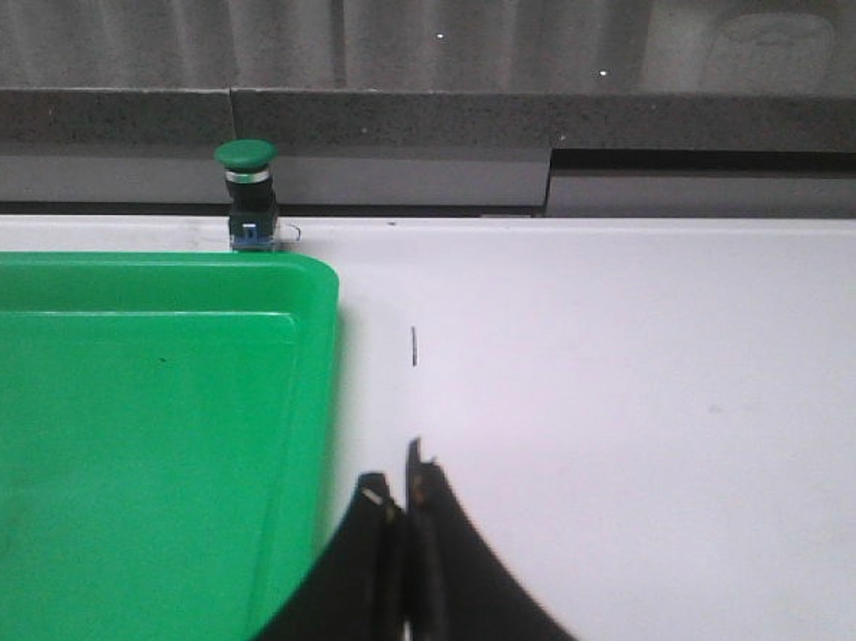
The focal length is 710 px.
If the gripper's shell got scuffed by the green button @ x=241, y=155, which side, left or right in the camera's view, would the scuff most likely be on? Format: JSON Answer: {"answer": "left"}
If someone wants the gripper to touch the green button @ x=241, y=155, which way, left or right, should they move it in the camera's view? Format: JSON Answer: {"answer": "left"}
